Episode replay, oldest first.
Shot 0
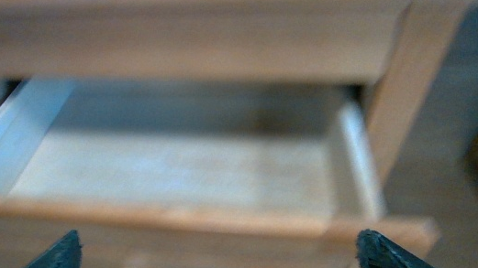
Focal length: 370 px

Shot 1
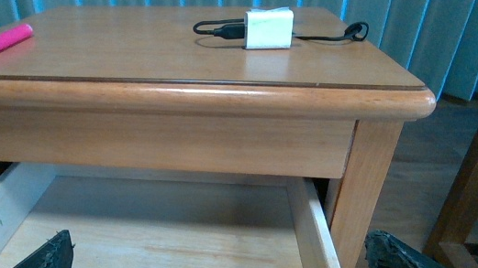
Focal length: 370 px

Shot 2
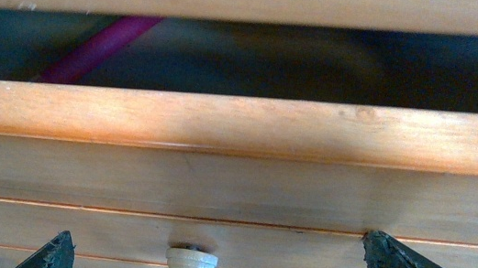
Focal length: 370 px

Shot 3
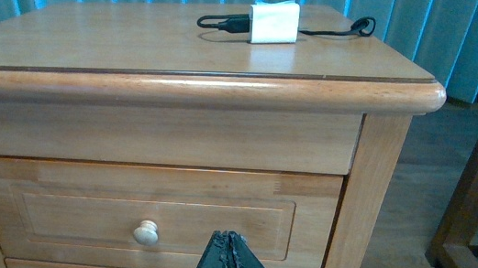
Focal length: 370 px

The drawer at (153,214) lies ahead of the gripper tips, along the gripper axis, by 0.221 m.
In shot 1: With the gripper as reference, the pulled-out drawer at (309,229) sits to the right.
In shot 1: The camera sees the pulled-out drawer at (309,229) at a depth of 0.367 m.
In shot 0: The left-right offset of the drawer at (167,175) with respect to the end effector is 0.029 m to the left.
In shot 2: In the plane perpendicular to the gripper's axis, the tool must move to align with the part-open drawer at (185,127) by 0.008 m to the left and 0.040 m up.
